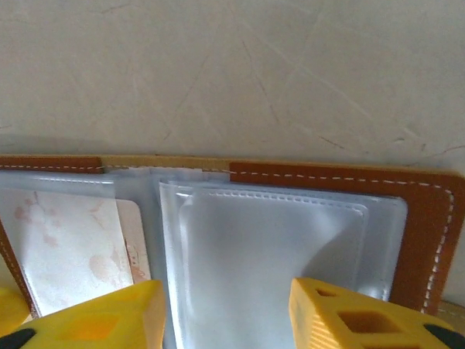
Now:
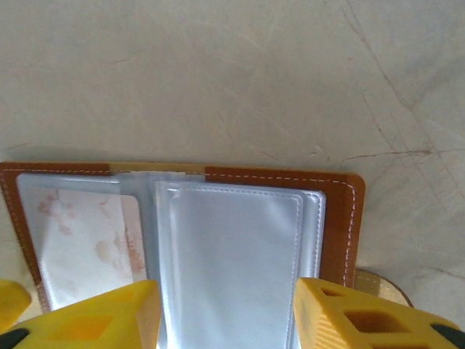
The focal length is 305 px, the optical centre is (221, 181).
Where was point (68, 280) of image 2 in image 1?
[59, 298]
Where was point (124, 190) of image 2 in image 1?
[122, 193]
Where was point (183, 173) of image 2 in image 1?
[200, 171]
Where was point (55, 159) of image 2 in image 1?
[34, 150]
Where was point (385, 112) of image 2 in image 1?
out of view
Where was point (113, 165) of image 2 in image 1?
[106, 159]
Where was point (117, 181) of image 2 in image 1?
[112, 181]
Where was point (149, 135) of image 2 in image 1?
[152, 117]
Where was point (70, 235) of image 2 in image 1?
[57, 247]
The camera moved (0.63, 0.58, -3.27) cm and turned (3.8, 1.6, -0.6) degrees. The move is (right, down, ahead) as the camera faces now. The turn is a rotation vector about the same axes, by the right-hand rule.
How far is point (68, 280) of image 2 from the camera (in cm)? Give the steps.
In image 1: (59, 298)
Lens distortion: small
Without the rotation = (59, 298) rotated by (-3.8, -1.6, 0.6) degrees = (42, 322)
Shift in y = 322 − 280 = 42 px
Pixels from centre = 322 − 181 = 141 px
Depth = (focal length × move down − pixels from centre × move ahead) ÷ shift = (305 × 0.58 − 141 × (-3.27)) ÷ 42 = (176.9 − (-461.07)) ÷ 42 = 637.97 ÷ 42 = 15.2 cm
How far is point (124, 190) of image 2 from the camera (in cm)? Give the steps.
In image 1: (122, 193)
Lens distortion: small
Without the rotation = (122, 193) rotated by (-3.8, -1.6, 0.6) degrees = (112, 212)
Shift in y = 212 − 190 = 22 px
Pixels from centre = 212 − 181 = 31 px
Depth = (focal length × move down − pixels from centre × move ahead) ÷ shift = (305 × 0.58 − 31 × (-3.27)) ÷ 22 = (176.9 − (-101.37)) ÷ 22 = 278.27 ÷ 22 = 12.6 cm
